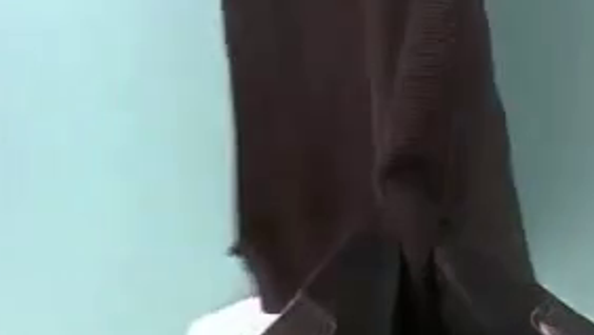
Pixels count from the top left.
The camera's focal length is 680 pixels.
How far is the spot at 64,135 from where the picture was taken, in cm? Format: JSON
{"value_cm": 33.0}
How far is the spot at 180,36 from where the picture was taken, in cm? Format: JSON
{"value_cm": 29.9}
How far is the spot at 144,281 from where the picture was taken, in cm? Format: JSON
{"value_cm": 30.3}
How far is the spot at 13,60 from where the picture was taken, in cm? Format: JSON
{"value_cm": 34.9}
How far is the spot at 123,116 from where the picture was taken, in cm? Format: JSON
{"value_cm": 31.3}
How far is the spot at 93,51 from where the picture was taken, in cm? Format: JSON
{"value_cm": 32.4}
